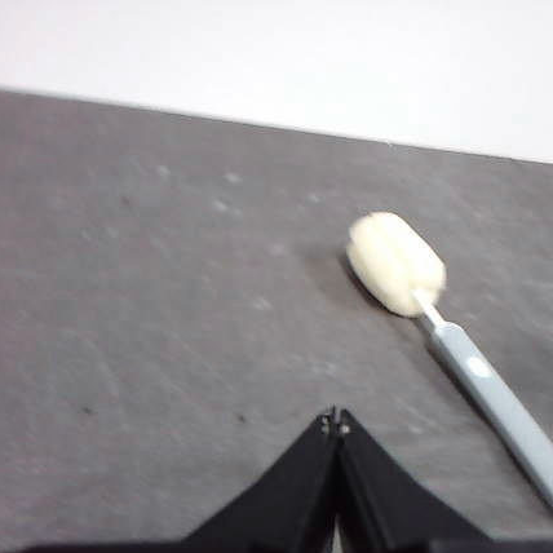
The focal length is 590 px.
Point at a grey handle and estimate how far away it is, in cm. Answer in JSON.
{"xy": [551, 472], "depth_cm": 30.0}
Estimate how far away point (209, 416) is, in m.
0.296
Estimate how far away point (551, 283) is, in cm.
52.1
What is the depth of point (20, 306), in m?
0.338
